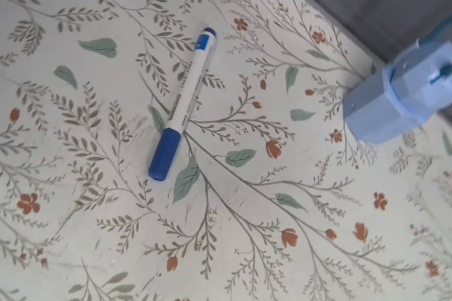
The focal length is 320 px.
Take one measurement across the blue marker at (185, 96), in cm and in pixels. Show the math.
Actual span ≈ 14.1 cm
Endpoints: (155, 179), (211, 29)
Apparent span = √((211 − 155)² + (179 − 29)²) = 160 px
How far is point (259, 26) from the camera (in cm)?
32.8
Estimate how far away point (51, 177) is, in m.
0.226
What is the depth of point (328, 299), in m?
0.257
